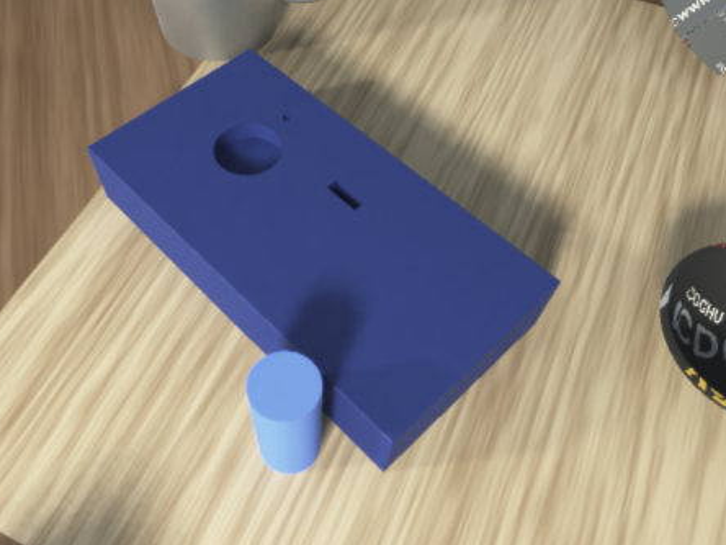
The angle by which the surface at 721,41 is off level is 90°.
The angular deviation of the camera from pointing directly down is 33°.
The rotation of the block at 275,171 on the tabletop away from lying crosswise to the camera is 45°.
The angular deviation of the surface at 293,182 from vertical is 90°.
